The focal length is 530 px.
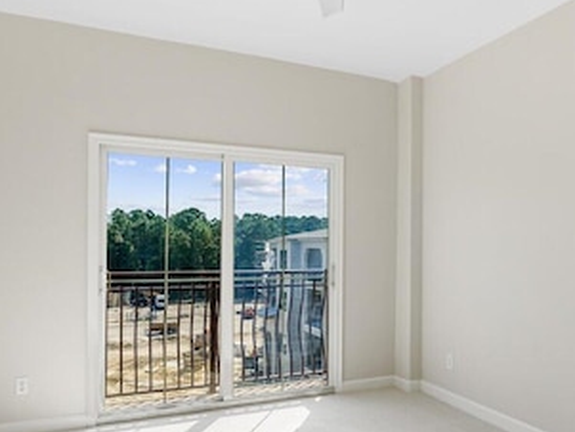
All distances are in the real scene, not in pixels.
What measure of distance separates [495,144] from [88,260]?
2.95 metres

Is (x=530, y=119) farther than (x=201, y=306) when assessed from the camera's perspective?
No

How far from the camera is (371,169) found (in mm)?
4683

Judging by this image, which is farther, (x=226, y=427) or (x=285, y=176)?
(x=285, y=176)

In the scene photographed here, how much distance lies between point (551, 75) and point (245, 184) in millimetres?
2445

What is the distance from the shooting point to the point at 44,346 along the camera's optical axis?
394 centimetres

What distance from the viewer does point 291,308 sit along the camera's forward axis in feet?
15.2

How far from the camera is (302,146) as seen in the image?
4.52m

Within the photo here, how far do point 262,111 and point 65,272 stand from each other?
182cm

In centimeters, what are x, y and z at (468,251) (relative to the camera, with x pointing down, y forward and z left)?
(27, 387, -138)

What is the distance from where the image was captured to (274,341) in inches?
181

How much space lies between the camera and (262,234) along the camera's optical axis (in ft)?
14.9

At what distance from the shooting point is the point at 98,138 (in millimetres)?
4114

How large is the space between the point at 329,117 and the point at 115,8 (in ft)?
5.57

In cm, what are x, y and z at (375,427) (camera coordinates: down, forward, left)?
(146, 357, -61)

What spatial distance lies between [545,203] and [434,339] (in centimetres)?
164

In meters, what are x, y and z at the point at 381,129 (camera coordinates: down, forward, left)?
(-0.77, 4.73, -0.85)

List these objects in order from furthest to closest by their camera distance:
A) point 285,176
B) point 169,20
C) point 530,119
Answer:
point 285,176
point 169,20
point 530,119

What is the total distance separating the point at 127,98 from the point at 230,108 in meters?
0.71

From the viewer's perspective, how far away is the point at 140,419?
161 inches

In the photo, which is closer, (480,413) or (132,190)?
(480,413)

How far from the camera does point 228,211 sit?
4395 mm

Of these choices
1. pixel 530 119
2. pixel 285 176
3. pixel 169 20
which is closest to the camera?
pixel 530 119
